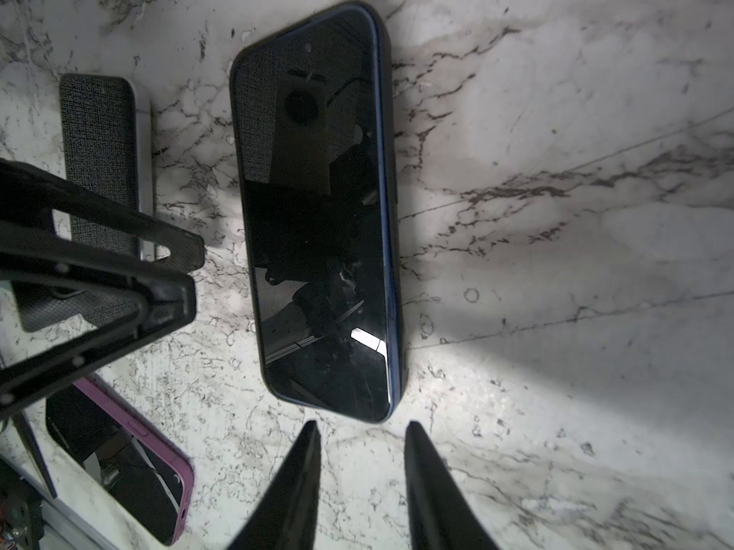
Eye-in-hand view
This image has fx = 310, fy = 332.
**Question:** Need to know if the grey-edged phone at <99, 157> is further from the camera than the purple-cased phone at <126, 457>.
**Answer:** no

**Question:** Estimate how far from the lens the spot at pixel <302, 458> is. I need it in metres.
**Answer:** It's 0.077 metres away.

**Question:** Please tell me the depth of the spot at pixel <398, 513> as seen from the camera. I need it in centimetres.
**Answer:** About 15.1 centimetres.

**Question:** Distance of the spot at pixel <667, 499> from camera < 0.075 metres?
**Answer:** no

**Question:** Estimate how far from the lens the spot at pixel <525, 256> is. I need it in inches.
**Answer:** It's about 4.4 inches away.

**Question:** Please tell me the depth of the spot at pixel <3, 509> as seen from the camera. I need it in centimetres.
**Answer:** The depth is 32.2 centimetres.

